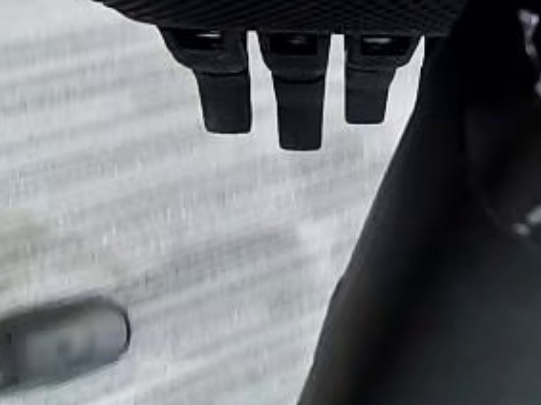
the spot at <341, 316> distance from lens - 0.11 m
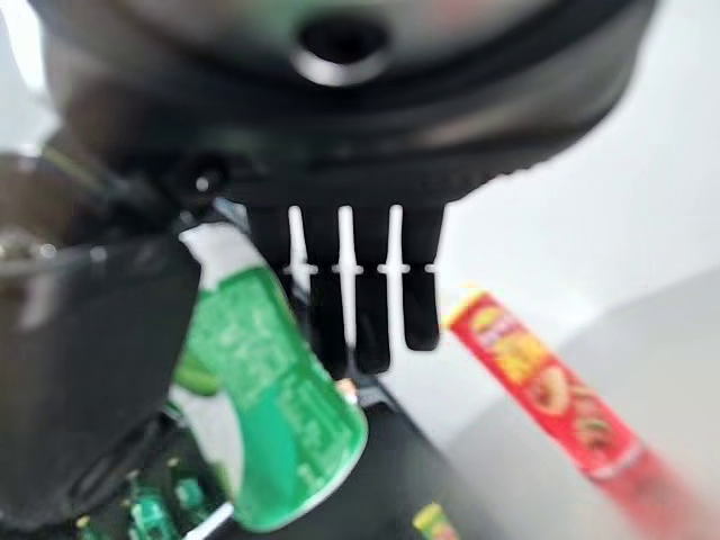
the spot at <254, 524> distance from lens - 0.08 m
